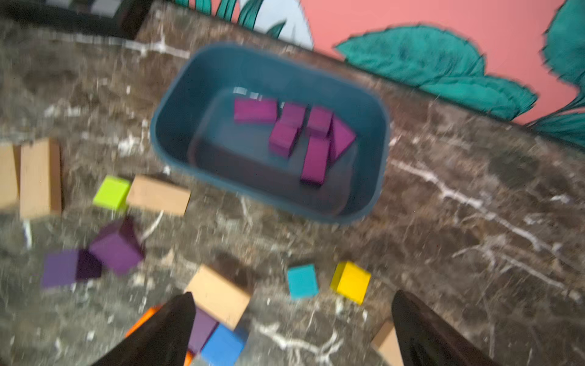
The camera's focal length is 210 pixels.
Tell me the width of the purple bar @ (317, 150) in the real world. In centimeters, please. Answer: 2.9
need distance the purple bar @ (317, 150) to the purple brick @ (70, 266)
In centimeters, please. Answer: 28.4
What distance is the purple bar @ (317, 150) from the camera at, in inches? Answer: 10.6
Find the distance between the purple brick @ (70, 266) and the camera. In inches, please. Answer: 7.8
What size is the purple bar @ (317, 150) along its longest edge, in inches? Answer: 2.4
